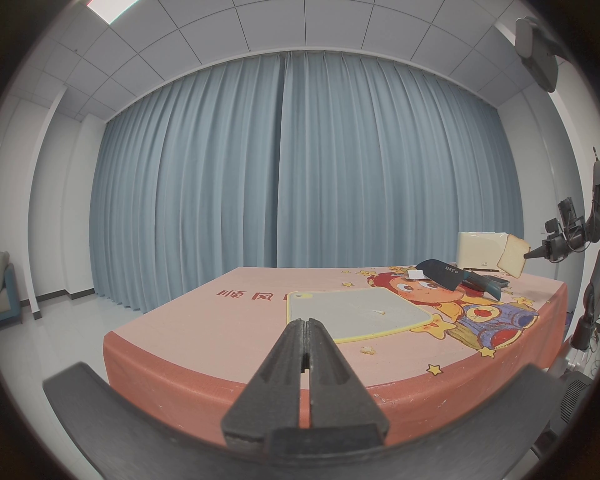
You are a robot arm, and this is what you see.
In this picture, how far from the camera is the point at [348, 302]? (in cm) 32.2 centimeters
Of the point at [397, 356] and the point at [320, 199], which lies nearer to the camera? the point at [397, 356]
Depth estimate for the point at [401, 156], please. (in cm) 110.2 centimeters
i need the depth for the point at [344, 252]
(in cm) 115.3 centimeters
